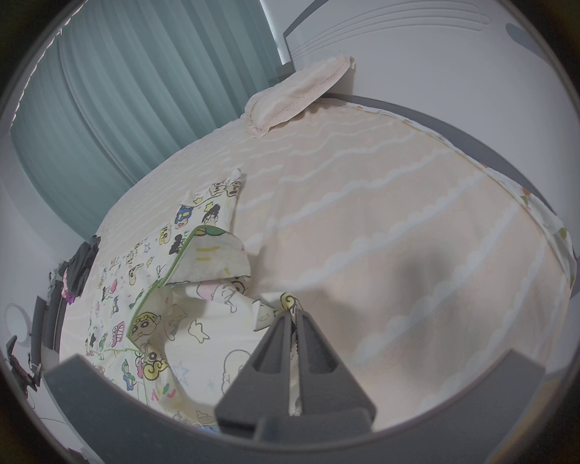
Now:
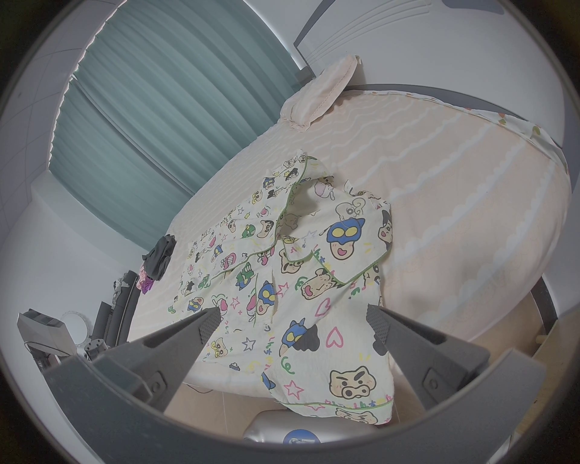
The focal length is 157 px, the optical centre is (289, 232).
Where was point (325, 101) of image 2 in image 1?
[295, 104]
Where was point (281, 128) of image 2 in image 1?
[238, 126]
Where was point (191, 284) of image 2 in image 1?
[93, 337]
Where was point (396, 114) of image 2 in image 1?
[389, 146]
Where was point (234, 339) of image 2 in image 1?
out of view
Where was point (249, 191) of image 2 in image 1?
[165, 217]
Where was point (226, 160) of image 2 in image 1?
[177, 149]
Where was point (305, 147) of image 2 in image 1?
[248, 165]
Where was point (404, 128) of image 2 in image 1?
[402, 176]
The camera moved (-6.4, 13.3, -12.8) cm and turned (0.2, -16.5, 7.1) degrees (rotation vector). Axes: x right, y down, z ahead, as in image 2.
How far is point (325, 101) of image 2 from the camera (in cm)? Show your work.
Same point in image 1: (295, 104)
Lens distortion: too large to triangulate
Depth ≈ 53.9 cm
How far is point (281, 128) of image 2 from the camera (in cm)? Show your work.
Same point in image 1: (238, 126)
Lens distortion: too large to triangulate
Depth ≈ 83.5 cm
